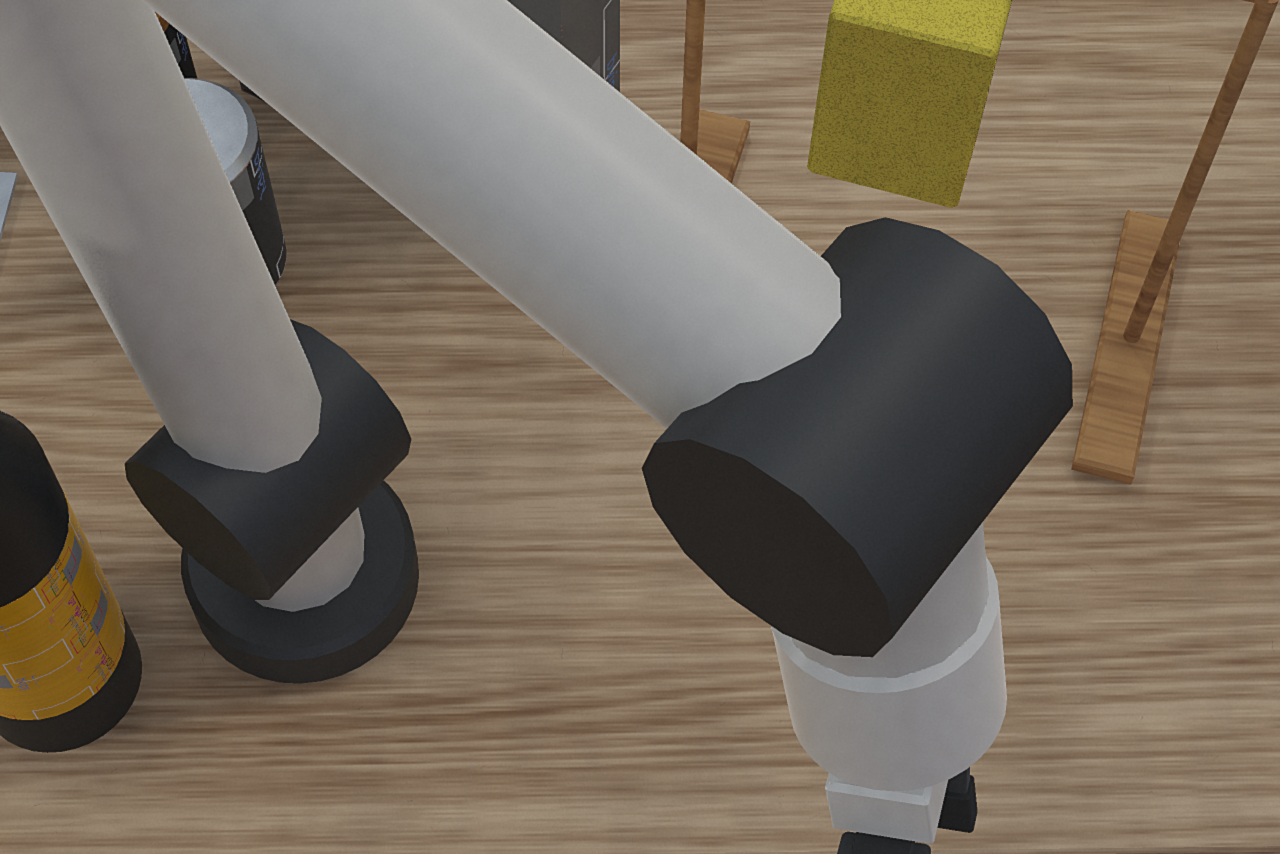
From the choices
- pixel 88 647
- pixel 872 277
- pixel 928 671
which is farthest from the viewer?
pixel 88 647

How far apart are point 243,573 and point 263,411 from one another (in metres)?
0.086

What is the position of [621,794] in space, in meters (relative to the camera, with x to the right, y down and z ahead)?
(-0.008, 0.168, 0.939)

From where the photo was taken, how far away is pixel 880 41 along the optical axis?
2.823ft

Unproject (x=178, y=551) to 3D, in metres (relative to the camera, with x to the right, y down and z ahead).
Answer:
(-0.224, 0.060, 0.998)

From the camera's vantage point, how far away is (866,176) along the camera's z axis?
0.939m

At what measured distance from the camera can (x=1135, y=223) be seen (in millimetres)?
1088

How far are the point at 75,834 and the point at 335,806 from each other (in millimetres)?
117

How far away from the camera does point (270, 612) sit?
0.944 metres

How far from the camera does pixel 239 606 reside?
0.946 m

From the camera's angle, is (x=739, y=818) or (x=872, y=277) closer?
(x=872, y=277)

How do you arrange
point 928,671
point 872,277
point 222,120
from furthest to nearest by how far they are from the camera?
point 222,120 > point 928,671 > point 872,277

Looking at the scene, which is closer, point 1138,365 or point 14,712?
point 14,712

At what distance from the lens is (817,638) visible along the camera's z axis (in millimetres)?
572

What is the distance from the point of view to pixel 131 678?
94.8cm

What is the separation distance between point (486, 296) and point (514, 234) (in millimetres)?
532

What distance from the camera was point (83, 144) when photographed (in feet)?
2.266

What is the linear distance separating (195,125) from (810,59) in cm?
50.9

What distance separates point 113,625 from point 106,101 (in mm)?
307

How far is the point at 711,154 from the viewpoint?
1.107 meters

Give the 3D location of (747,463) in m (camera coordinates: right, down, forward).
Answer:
(0.027, 0.009, 0.522)

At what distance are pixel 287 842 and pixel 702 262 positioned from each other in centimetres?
48.2

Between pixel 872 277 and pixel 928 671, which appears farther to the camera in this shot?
pixel 928 671
